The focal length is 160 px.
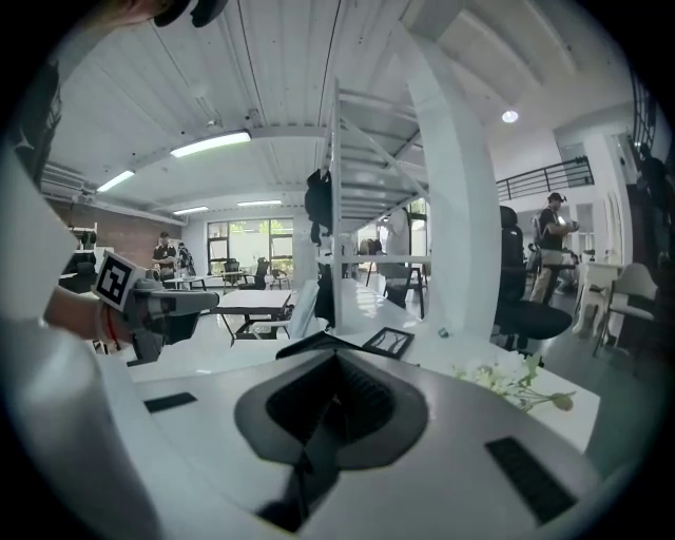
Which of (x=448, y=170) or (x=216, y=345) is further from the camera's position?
(x=216, y=345)

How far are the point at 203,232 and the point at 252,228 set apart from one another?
72.46 inches

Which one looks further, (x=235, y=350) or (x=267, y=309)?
(x=267, y=309)

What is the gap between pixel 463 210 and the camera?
0.477 metres

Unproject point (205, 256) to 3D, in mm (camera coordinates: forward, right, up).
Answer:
(4310, -4461, 485)

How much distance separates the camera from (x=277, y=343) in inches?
18.53

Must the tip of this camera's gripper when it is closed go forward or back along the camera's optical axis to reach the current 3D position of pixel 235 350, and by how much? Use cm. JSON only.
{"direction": "forward", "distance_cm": 29.8}

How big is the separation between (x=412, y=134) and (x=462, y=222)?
0.828 metres

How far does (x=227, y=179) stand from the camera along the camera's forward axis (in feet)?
9.427

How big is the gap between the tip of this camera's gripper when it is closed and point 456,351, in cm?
47.1

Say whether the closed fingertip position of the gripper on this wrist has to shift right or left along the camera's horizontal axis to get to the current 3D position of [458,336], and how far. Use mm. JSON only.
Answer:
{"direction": "right", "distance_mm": 416}

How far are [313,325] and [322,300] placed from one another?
0.493 ft

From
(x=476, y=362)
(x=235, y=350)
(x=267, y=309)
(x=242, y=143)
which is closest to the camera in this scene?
(x=476, y=362)

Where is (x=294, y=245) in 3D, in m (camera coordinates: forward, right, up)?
(4.727, -1.381, 0.807)

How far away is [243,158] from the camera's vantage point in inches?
89.51

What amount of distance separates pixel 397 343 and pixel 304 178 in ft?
12.784

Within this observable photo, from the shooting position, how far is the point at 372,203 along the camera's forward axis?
116.4 cm

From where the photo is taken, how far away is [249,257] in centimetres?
456.0

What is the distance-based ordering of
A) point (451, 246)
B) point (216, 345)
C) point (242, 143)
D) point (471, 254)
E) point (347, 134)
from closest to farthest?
point (471, 254) → point (451, 246) → point (347, 134) → point (216, 345) → point (242, 143)

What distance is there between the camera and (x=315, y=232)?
4.519ft

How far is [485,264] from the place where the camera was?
0.487 meters

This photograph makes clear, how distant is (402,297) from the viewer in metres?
1.587

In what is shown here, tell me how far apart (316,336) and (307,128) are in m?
2.622

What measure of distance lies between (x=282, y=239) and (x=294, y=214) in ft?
2.858

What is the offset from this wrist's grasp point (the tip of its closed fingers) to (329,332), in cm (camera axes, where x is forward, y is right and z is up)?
(56.9, -3.8, -22.0)

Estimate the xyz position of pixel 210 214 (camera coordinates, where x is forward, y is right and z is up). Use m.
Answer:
(4.136, -4.198, 1.847)
